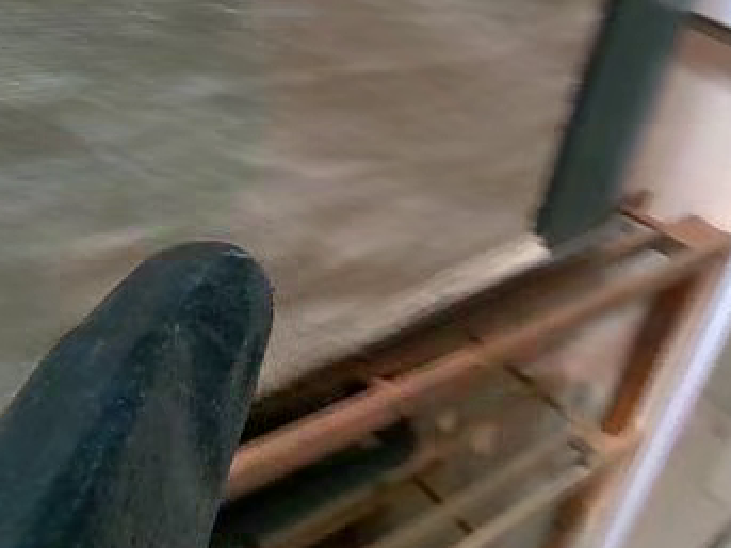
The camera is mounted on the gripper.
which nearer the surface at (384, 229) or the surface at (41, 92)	surface at (41, 92)
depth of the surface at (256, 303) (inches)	4
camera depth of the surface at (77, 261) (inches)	9
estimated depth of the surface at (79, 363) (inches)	3
